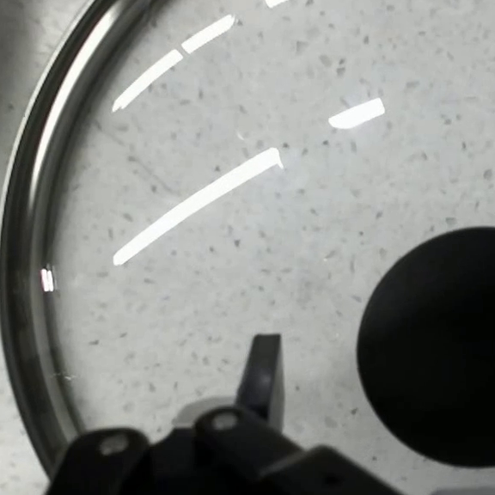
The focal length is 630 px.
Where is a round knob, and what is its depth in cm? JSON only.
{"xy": [480, 349], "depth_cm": 15.2}
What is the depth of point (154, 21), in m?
0.196
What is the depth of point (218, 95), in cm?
20.0
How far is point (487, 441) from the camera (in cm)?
15.2
